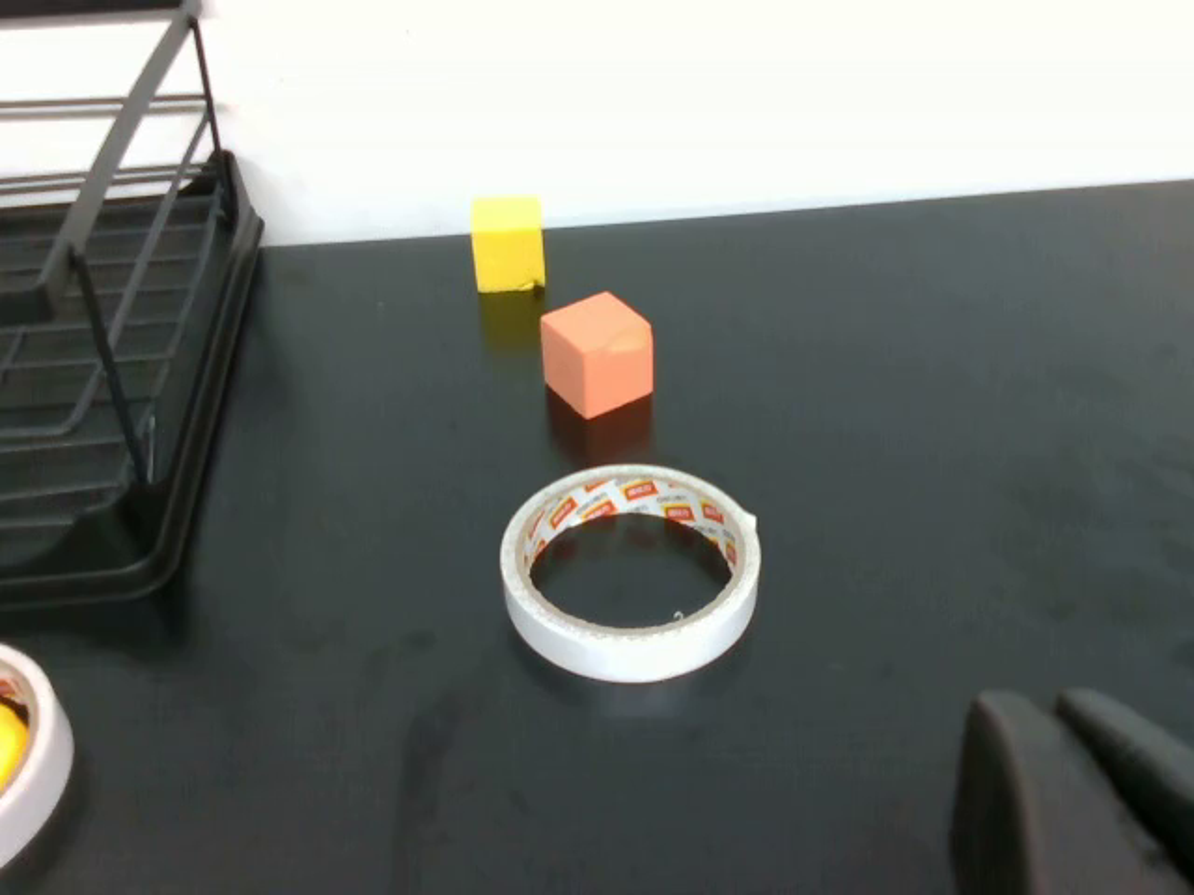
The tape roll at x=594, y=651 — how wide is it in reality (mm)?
~88 mm

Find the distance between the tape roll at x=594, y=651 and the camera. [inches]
~14.6 in

